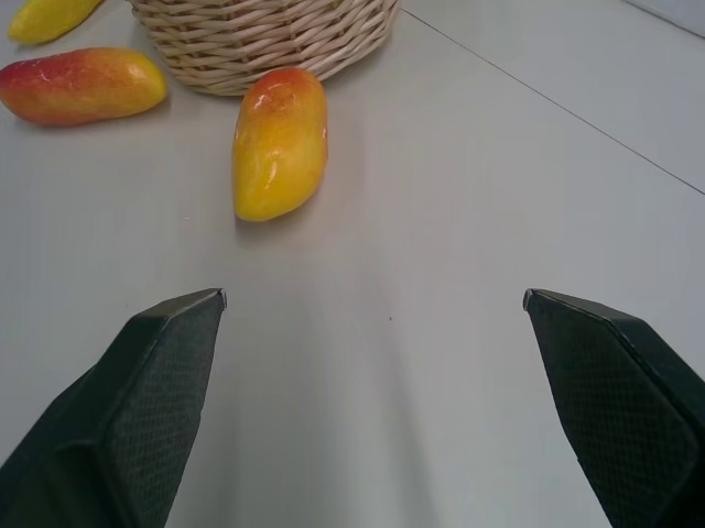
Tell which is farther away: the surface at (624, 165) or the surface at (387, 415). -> the surface at (624, 165)
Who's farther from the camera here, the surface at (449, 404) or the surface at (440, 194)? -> the surface at (440, 194)
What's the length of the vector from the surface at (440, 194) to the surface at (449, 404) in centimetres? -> 12.8 cm
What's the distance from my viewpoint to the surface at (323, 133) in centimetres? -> 25.7 cm
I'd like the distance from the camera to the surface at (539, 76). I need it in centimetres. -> 32.5 cm
